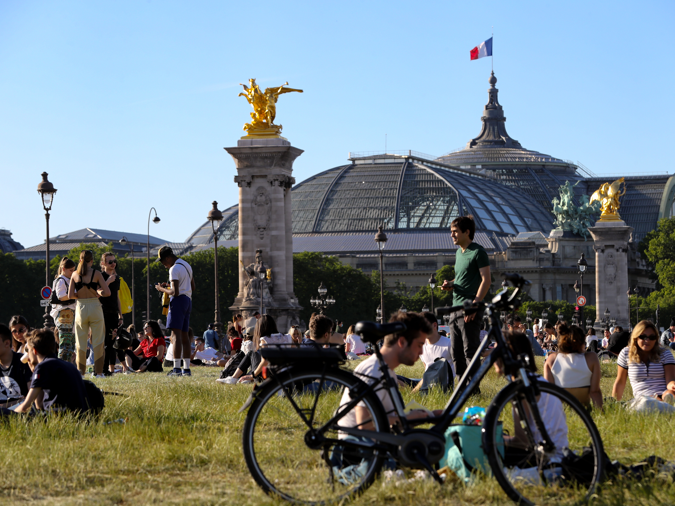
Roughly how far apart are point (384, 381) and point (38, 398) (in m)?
3.98

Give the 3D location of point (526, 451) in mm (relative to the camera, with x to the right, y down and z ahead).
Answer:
(1208, 1270, 6972)

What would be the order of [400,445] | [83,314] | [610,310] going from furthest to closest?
[610,310] → [83,314] → [400,445]

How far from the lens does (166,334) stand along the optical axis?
44229mm

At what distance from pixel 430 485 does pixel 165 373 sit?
1239cm

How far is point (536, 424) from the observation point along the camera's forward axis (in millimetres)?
6812

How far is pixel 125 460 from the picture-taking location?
8470 mm

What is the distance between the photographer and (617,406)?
11.0 m

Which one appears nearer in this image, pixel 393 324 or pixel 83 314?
pixel 393 324

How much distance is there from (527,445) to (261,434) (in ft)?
6.17

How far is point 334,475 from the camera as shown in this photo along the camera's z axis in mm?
7004

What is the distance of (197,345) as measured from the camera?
2877 cm

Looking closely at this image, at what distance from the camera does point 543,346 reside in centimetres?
3946

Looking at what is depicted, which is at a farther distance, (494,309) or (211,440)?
(211,440)

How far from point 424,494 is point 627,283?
7153cm

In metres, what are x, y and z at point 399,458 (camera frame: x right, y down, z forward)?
(0.38, 1.28, 6.79)

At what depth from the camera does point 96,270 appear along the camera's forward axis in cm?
1525

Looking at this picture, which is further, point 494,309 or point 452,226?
point 452,226

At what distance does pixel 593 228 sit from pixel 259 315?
50.8m

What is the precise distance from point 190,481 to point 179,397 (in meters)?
4.91

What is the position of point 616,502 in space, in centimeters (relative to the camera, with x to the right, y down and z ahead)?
(165, 148, 648)

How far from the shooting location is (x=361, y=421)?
22.6 ft

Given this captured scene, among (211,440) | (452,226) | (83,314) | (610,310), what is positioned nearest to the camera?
(211,440)
